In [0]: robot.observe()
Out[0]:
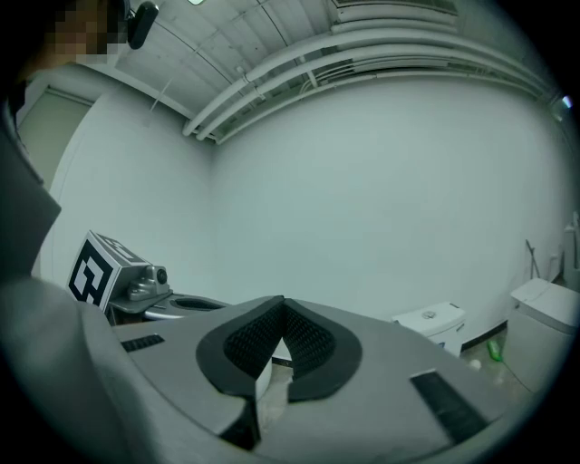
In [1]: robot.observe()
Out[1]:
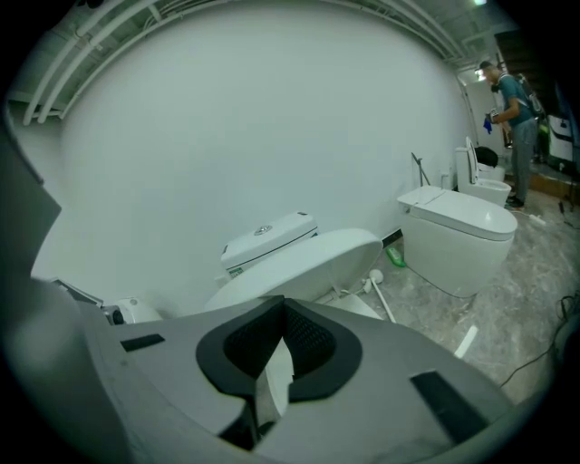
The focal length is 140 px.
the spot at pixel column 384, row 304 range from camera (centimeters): 63
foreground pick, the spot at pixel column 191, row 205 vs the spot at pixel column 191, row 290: spot at pixel column 191, row 205
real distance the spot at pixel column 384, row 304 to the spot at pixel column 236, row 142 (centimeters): 122
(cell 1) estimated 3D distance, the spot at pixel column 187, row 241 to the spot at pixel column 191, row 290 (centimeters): 39
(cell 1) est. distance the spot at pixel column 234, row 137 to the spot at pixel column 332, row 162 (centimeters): 59
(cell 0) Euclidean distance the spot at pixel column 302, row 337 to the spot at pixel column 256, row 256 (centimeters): 110
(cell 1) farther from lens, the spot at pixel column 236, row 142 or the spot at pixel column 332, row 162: spot at pixel column 332, row 162
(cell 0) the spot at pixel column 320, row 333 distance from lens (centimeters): 6
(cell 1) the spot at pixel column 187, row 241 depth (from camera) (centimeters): 73
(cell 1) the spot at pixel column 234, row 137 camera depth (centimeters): 63
